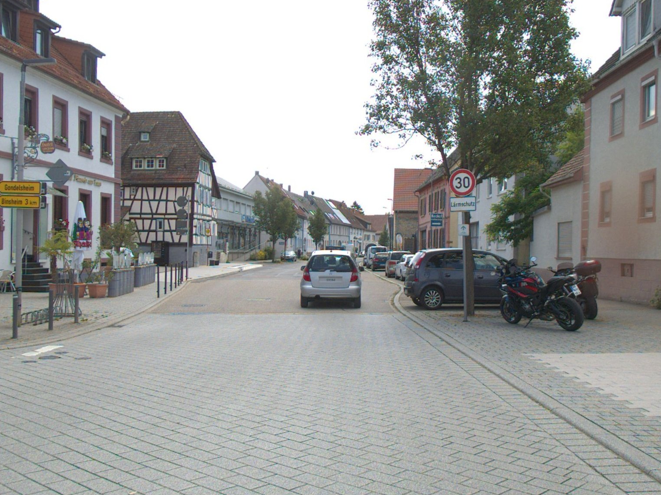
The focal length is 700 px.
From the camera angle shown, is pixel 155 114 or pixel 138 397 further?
pixel 155 114

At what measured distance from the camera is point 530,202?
32.9 meters

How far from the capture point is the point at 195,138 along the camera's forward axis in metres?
59.2

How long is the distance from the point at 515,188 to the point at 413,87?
18.1m

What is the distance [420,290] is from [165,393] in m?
12.2

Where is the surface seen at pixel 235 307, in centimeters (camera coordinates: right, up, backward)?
(-269, -164, -1986)

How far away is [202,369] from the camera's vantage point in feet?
30.0

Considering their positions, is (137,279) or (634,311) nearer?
(634,311)

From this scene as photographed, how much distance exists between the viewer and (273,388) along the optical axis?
789 cm

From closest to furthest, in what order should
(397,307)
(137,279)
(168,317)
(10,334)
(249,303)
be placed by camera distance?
(10,334)
(168,317)
(397,307)
(249,303)
(137,279)

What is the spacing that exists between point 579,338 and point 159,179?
4825cm

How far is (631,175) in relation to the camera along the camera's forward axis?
2168 cm

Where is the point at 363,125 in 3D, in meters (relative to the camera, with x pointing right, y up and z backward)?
(0.84, 2.94, -17.69)

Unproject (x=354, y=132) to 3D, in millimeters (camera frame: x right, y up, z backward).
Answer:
(597, 2713, -17300)

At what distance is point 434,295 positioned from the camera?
19205 millimetres

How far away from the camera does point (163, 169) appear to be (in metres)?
57.1

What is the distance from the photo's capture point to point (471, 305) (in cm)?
2021

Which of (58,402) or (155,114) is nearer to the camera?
(58,402)

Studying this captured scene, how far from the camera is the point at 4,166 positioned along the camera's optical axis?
24.2 meters

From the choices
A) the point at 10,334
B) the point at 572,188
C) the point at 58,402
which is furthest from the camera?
the point at 572,188

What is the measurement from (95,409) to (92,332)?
310 inches

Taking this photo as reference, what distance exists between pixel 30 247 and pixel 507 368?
22117mm

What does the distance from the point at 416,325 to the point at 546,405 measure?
8026 mm
